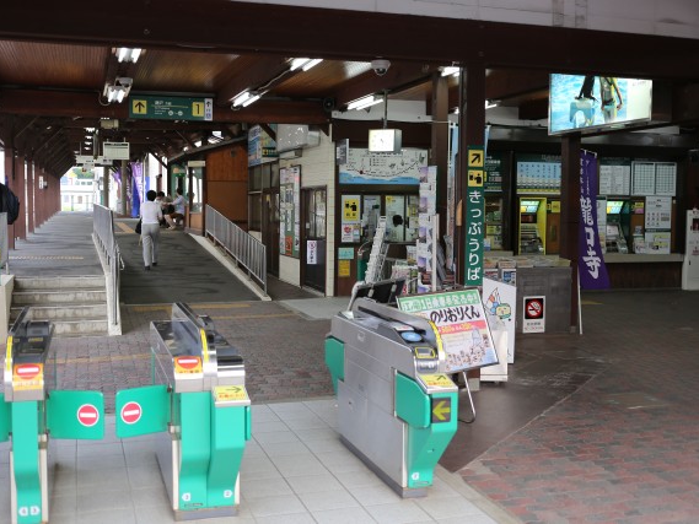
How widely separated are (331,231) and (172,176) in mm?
18056

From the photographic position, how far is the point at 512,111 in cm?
1465

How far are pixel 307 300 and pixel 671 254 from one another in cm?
793

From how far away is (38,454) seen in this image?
4.01 meters

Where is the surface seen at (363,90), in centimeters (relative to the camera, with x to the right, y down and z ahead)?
(22, -274, 1217)

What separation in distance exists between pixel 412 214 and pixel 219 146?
30.5ft

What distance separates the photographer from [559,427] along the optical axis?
20.0ft

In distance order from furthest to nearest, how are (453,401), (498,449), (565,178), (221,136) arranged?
(221,136), (565,178), (498,449), (453,401)

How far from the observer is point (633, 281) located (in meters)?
15.9

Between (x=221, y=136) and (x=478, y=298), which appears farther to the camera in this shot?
(x=221, y=136)

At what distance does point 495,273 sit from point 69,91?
827 cm

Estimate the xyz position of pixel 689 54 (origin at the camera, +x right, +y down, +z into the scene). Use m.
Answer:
(3.55, -2.17, 7.97)

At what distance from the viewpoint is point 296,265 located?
15687 millimetres

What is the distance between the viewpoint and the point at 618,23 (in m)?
7.63

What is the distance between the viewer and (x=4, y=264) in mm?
10590

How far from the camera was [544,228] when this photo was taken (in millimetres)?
15331

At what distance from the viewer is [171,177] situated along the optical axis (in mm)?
30604

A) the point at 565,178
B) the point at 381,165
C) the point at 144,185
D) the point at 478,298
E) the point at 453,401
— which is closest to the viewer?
the point at 453,401

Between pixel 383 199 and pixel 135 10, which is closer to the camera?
pixel 135 10

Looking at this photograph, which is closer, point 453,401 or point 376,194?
point 453,401

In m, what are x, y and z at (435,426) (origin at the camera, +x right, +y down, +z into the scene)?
(0.48, 0.92, 4.27)

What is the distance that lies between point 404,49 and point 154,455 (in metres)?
4.08

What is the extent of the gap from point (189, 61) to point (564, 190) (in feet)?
18.7
